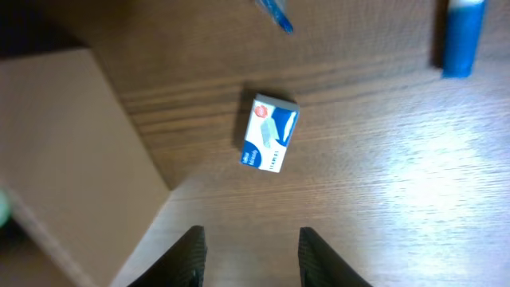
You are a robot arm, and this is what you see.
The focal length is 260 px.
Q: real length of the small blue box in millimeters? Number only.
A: 53
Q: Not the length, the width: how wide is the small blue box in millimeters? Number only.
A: 29
